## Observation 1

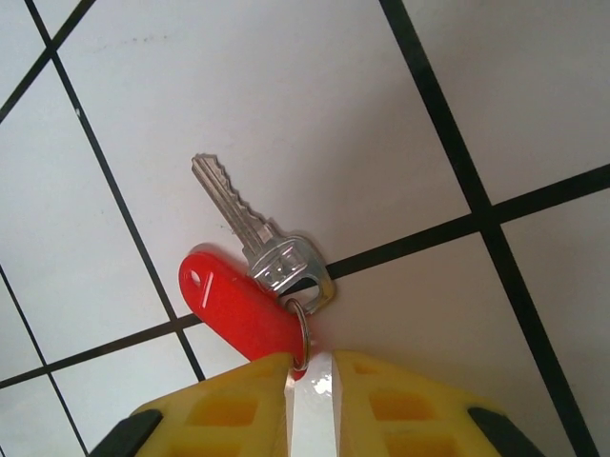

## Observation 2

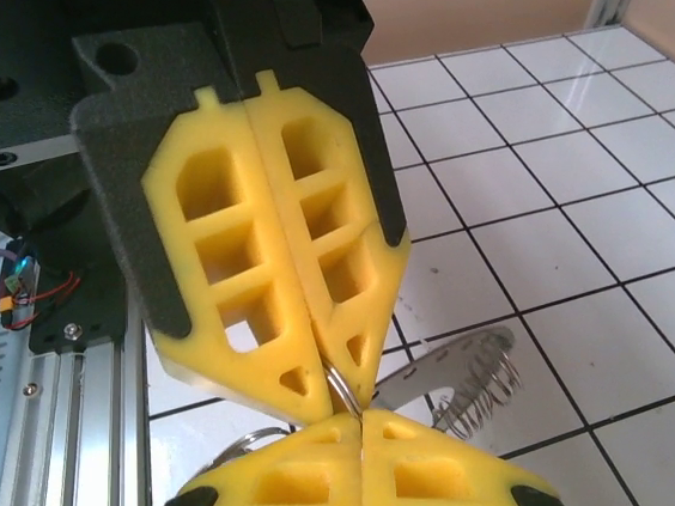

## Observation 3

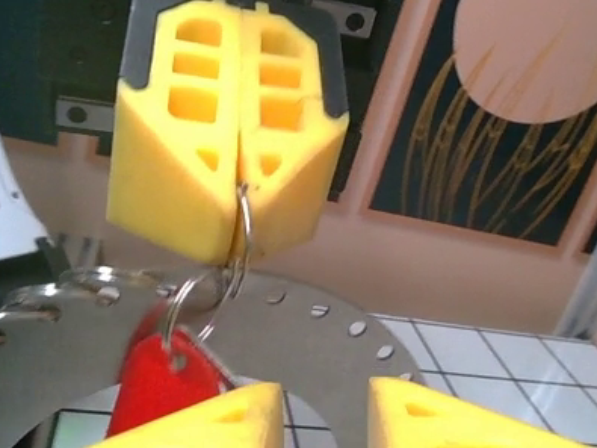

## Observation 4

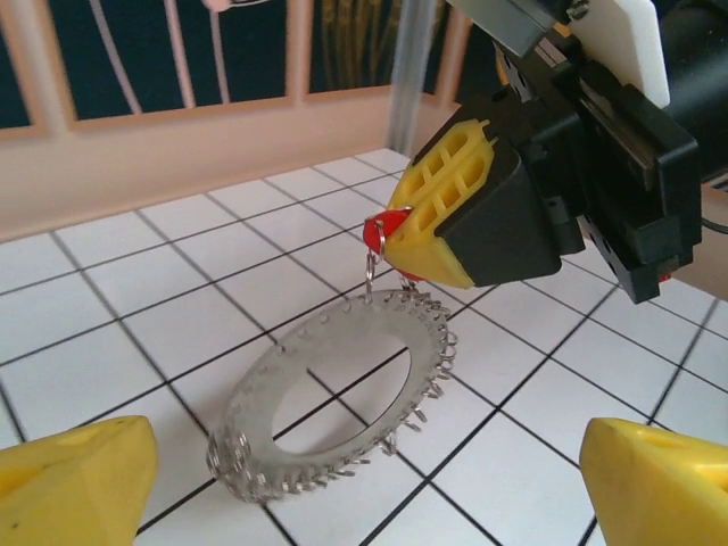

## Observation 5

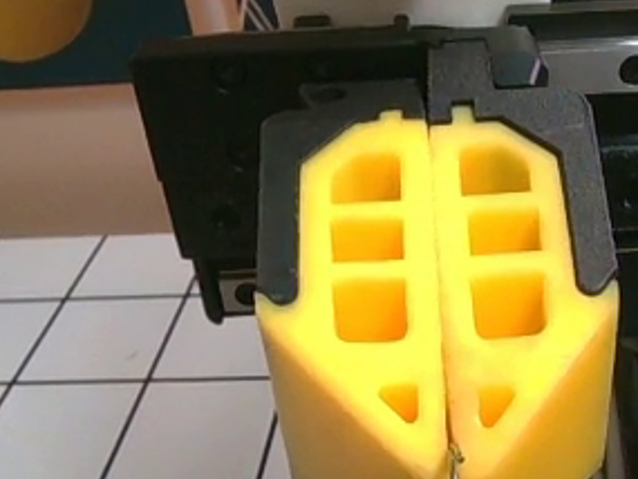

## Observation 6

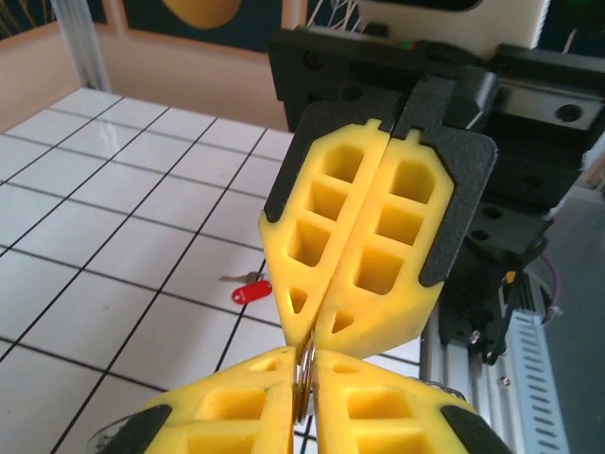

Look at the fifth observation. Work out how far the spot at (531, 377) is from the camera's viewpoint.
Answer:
Close to 11.1 cm.
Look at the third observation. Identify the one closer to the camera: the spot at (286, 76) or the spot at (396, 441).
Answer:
The spot at (396, 441) is in front.
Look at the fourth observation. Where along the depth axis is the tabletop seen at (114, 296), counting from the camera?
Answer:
Around 45.3 cm.
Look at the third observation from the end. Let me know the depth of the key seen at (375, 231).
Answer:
Maybe 18.5 cm.
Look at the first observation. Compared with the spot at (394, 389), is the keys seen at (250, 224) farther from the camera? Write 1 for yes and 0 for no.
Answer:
1
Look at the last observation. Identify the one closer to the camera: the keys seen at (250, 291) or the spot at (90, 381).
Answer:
The spot at (90, 381).
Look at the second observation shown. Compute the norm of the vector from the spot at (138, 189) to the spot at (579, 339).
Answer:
Roughly 38.0 cm.
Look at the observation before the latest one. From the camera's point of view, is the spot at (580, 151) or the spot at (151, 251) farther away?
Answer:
The spot at (151, 251) is the more distant one.
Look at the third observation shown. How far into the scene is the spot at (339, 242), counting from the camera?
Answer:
Looks like 80.2 cm.
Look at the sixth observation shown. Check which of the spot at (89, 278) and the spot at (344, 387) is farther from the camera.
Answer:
The spot at (89, 278) is further.
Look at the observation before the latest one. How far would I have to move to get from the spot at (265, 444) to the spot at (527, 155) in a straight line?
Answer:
It comes to 45.5 cm.
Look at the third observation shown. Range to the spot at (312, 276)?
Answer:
It's 81.8 cm away.
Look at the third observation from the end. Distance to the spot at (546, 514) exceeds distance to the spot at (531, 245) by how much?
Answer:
15.0 cm behind.
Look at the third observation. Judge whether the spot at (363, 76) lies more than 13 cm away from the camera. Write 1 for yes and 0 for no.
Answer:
1
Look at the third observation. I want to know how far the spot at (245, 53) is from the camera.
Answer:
About 13.8 cm.
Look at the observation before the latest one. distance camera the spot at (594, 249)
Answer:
Approximately 12.2 cm.
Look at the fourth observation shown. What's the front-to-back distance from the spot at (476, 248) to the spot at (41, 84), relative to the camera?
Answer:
The spot at (41, 84) is farther by 32.5 cm.
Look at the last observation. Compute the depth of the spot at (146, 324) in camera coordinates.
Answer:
Around 39.7 cm.
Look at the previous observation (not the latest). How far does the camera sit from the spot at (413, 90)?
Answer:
Looks like 15.2 cm.
